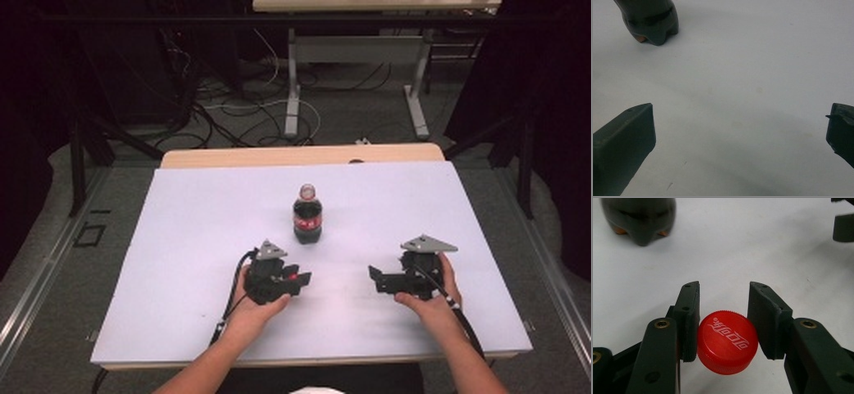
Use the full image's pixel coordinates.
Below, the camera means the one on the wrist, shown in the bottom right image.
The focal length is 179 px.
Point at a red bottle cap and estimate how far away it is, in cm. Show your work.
Position in the image: (727, 342)
Edges: (727, 310), (727, 374)
Span in the image = 374 - 310 = 64 px
Real span ≈ 3.2 cm
Depth = focal length * real span / span in the image = 179 * 3.2 / 64 = 9.0 cm
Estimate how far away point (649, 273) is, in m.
0.153
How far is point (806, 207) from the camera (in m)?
0.299
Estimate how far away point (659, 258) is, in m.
0.164
